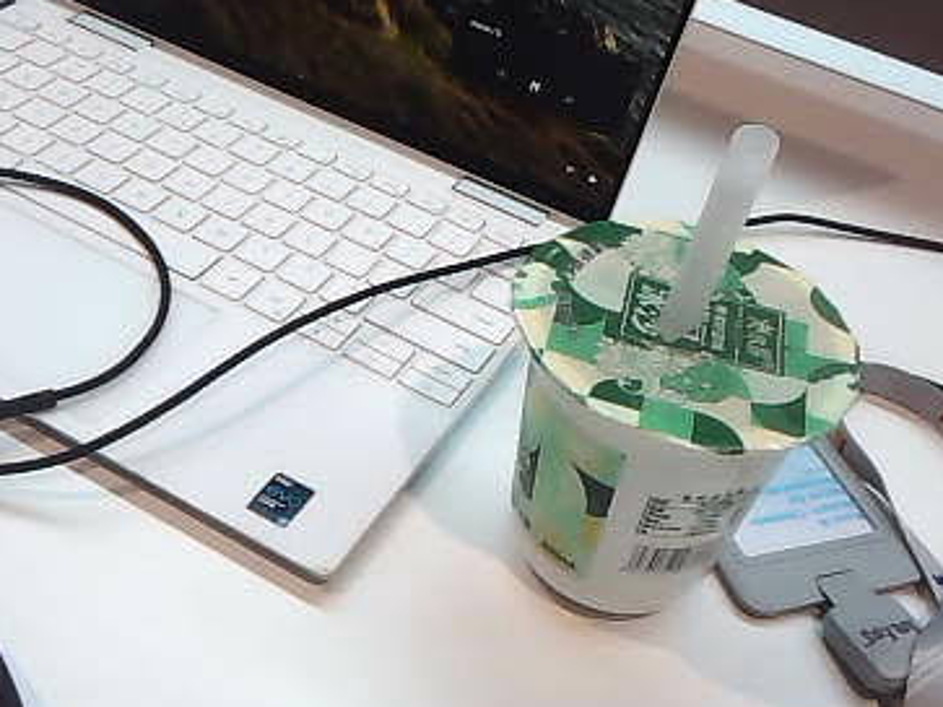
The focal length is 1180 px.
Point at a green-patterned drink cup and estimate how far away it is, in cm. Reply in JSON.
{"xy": [655, 437], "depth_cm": 27.9}
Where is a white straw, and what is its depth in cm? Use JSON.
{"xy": [754, 144], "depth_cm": 26.1}
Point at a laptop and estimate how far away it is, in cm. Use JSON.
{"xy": [354, 22], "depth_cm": 50.9}
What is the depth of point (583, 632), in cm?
34.9
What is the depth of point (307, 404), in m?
0.392
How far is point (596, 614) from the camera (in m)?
0.354
